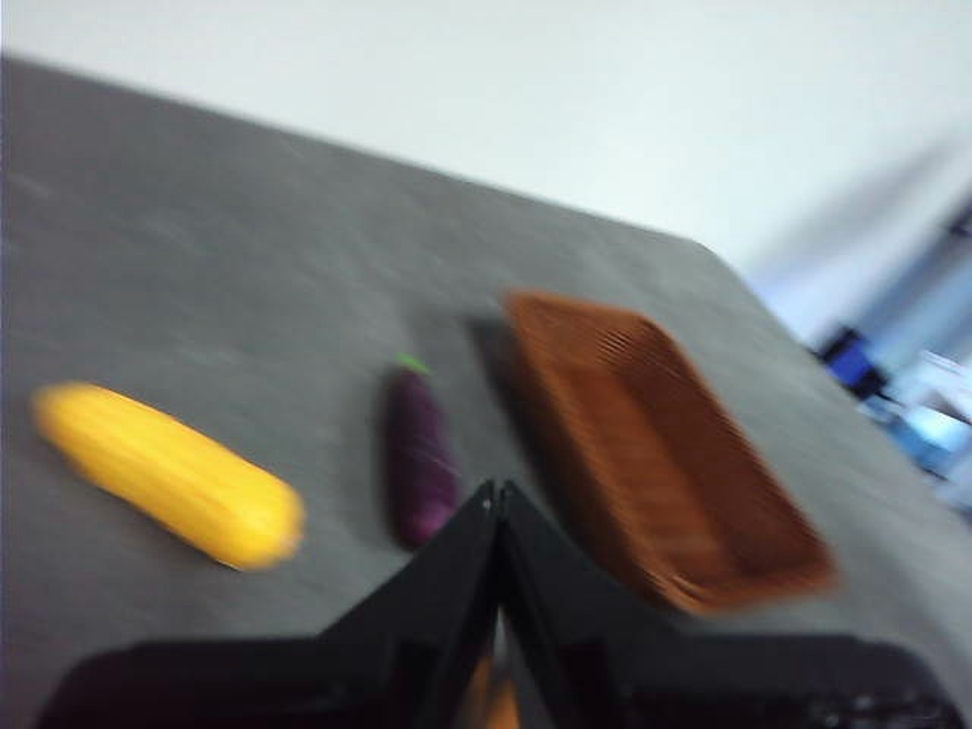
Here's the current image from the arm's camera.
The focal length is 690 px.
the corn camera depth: 12 in
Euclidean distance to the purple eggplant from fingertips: 11 in
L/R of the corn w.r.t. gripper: Left
